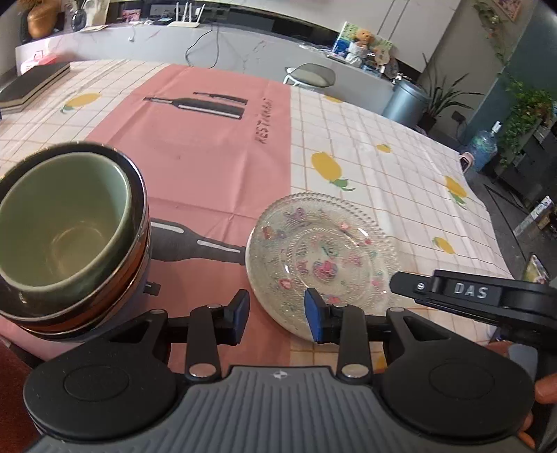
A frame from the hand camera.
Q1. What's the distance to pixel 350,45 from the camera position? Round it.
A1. 138 cm or so.

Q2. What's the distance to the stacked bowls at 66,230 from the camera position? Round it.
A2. 14 cm or so.

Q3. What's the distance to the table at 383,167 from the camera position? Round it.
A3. 41 cm or so.

